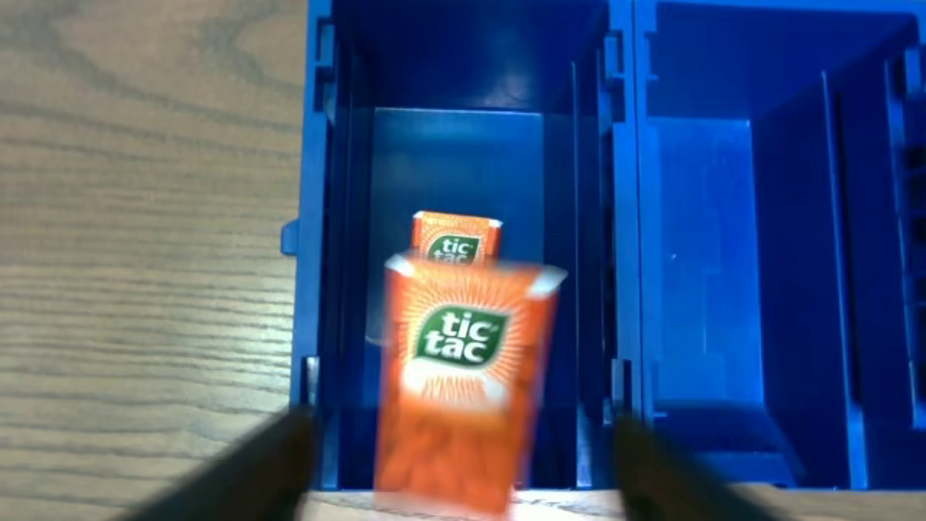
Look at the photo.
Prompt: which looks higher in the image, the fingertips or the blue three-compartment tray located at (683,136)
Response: the blue three-compartment tray located at (683,136)

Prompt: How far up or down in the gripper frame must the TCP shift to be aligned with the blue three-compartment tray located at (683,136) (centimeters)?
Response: up by 2.9cm

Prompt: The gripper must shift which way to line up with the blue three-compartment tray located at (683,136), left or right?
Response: right

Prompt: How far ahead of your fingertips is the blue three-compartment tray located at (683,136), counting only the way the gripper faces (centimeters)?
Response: 16.0cm

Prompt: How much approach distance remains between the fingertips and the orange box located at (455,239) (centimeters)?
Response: 10.0cm

